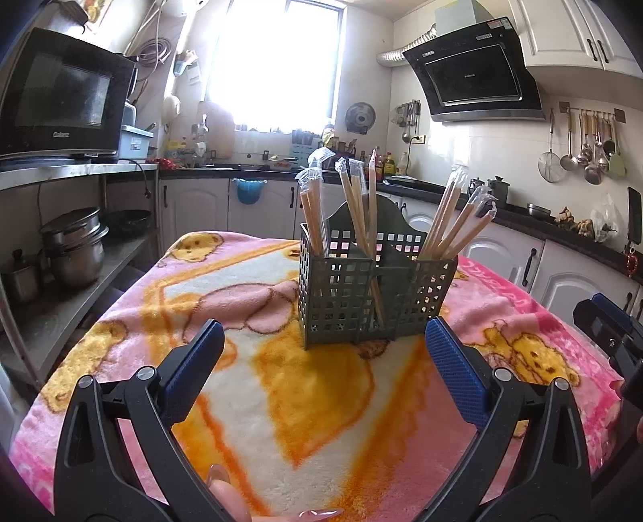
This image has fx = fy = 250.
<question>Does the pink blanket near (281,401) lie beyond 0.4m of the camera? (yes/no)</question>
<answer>no</answer>
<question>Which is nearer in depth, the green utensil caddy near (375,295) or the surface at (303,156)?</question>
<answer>Looks like the green utensil caddy near (375,295).</answer>
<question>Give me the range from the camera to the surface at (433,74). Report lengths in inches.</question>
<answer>47.3in.</answer>
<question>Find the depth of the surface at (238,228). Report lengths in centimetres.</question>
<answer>Approximately 140.0cm.</answer>
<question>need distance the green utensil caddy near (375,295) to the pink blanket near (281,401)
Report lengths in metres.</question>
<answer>Approximately 0.144m.</answer>
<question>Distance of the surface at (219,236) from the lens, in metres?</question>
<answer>I'd estimate 0.579m.</answer>
